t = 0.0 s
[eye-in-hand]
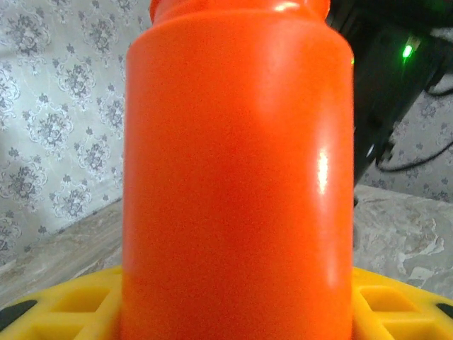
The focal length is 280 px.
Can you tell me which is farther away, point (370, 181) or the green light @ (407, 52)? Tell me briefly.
It would be point (370, 181).
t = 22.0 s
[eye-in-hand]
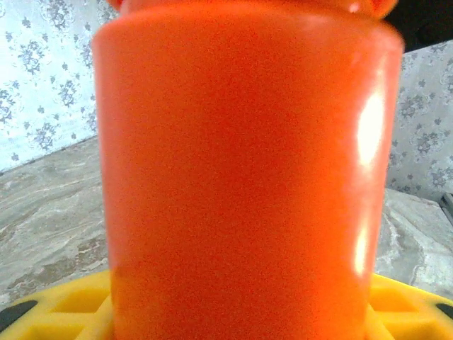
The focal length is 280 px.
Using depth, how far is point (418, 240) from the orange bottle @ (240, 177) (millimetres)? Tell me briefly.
Straight line: 499 mm.
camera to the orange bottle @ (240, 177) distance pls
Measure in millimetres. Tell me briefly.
Depth: 43 mm.
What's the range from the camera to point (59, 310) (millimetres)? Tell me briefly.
It's 62 mm away.
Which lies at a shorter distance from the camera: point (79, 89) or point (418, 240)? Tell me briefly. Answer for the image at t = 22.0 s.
Looks like point (418, 240).
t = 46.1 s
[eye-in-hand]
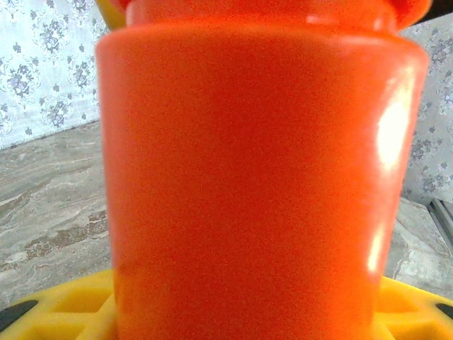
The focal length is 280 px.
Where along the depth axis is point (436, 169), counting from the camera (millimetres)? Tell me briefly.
I'd estimate 617 mm.
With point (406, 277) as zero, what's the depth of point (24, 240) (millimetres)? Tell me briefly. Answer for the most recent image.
Something like -86 mm.
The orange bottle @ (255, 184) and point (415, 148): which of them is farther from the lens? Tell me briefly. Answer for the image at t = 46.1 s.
Looks like point (415, 148).
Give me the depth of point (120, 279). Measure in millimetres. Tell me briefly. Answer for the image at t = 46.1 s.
I'd say 54 mm.
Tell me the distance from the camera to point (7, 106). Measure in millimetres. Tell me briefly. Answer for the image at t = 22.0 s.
That's 408 mm.
